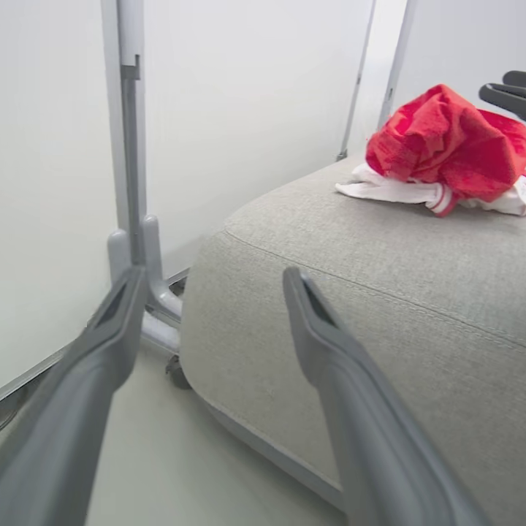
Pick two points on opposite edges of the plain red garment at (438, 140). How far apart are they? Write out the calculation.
True span ~ 13.3 cm
Edge pixels: (396, 111), (508, 188)
Apparent span = sqrt((508 - 396)**2 + (188 - 111)**2) = 136 px
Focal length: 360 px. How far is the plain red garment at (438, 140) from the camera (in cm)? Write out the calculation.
Depth = focal length * true span / apparent span = 360 * 13.3 / 136 = 35.2 cm
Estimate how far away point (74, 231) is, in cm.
52.5
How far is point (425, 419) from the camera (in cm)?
27.9
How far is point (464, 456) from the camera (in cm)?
26.7
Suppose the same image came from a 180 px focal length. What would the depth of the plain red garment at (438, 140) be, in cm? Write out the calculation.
Depth = focal length * true span / apparent span = 180 * 13.3 / 136 = 17.6 cm
